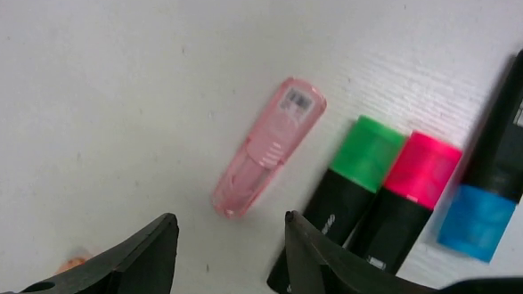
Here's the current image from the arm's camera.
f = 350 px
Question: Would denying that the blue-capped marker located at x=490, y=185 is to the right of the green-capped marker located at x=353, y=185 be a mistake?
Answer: yes

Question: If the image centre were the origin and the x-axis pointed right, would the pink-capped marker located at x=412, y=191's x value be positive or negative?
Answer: positive

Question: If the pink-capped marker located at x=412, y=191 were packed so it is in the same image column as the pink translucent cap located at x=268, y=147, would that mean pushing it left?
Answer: yes

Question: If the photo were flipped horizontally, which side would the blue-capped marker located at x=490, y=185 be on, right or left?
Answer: left

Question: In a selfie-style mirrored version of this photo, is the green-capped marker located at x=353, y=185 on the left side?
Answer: yes

